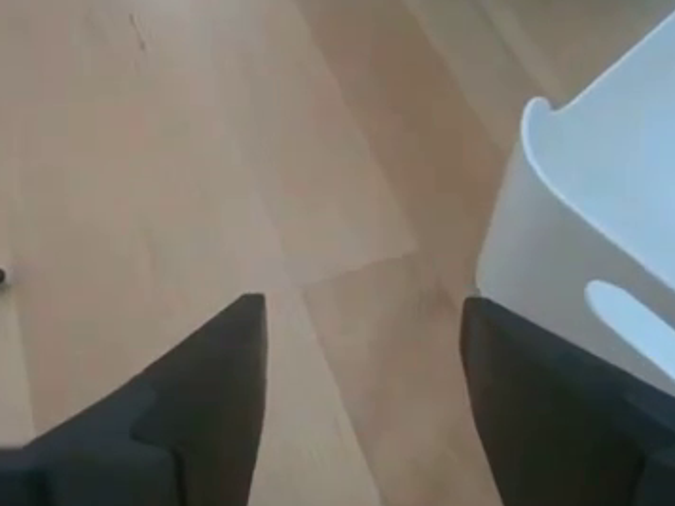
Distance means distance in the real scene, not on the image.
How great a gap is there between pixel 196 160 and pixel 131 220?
0.035m

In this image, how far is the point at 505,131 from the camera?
25.2 centimetres

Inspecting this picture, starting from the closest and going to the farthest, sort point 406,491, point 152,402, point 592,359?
point 152,402, point 592,359, point 406,491

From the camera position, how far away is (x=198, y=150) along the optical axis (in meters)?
0.238

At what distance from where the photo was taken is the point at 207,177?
0.764 ft

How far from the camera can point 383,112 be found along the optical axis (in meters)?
0.253

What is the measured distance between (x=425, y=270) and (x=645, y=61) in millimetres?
106

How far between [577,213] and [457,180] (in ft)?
0.335

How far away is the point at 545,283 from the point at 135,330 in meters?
0.129

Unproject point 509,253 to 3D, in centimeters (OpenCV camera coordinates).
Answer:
(4.9, 0.0, 18.0)

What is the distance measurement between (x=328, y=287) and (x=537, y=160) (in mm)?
86

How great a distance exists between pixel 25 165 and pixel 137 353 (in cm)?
9.2

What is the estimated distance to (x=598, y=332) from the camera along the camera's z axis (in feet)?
0.542

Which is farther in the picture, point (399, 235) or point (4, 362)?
point (399, 235)

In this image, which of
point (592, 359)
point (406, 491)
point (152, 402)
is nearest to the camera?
point (152, 402)

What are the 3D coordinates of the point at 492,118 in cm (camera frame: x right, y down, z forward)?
(6.4, -5.6, 25.5)

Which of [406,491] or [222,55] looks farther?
[222,55]

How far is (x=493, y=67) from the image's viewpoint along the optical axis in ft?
0.884

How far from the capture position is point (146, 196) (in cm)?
22.7

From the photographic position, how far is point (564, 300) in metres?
0.167

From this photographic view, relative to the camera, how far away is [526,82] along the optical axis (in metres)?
0.266

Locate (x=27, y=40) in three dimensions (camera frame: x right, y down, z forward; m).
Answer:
(-0.137, -0.094, 0.262)

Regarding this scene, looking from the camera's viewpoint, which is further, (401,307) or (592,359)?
(401,307)
